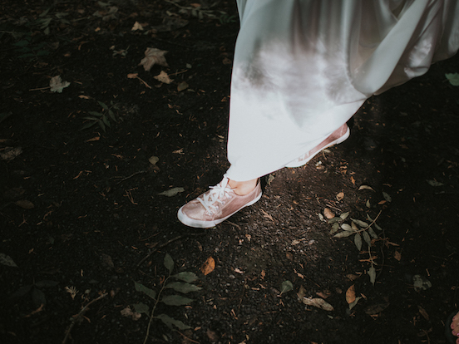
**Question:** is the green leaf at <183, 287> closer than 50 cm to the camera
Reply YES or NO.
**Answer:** NO.

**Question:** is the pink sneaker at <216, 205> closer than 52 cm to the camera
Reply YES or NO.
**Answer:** NO.

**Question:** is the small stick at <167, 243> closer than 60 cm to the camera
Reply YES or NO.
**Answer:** NO.

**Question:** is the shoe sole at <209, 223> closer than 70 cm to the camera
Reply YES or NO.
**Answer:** NO.

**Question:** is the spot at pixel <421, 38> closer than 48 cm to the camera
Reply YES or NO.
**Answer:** NO.

